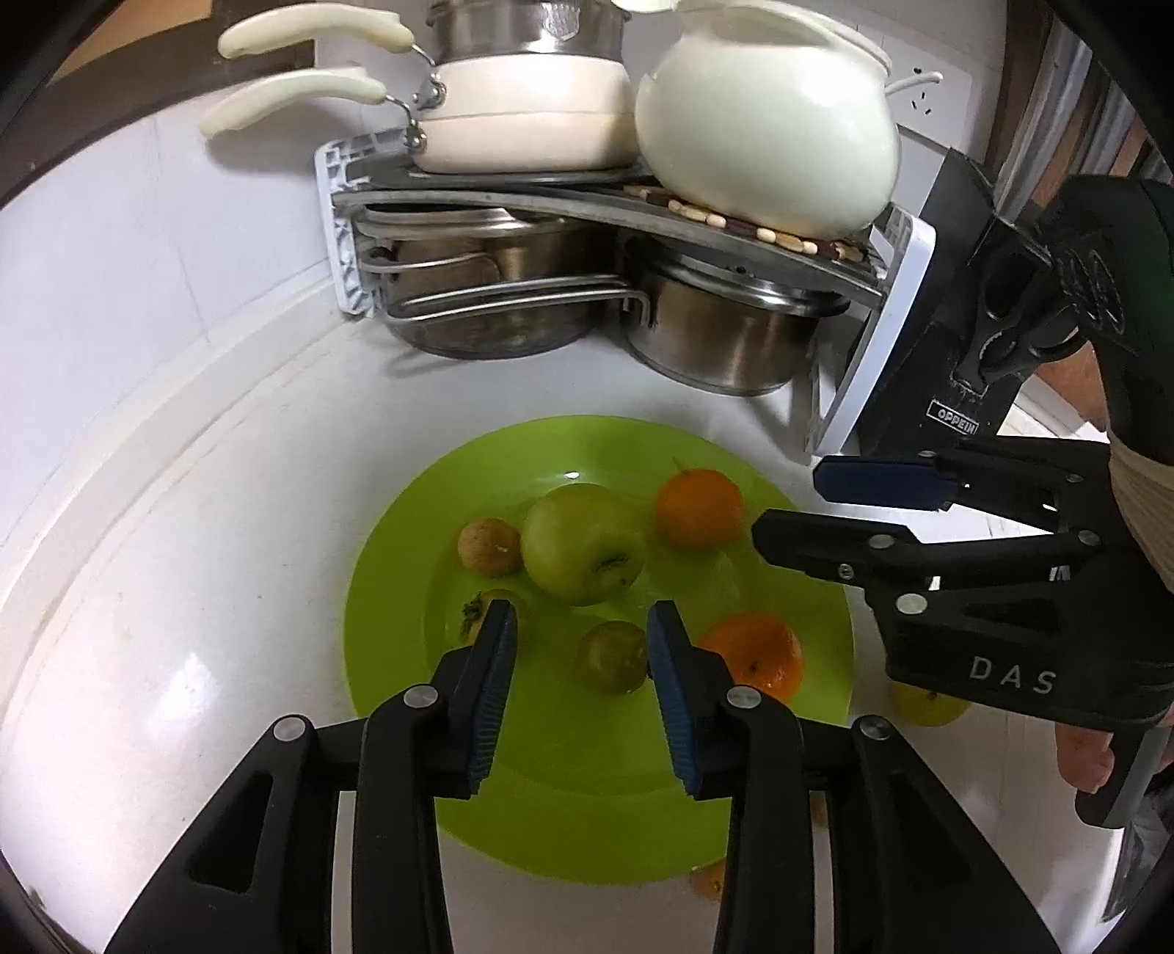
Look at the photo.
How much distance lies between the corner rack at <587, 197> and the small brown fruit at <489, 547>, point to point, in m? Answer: 0.193 metres.
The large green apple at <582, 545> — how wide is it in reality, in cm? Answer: 4.7 centimetres.
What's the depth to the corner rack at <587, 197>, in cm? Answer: 21.1 centimetres.
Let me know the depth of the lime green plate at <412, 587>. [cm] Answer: 18.2 centimetres.
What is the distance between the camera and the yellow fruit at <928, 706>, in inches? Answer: 5.5 inches.
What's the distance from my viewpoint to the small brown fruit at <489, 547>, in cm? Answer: 18.0 centimetres.
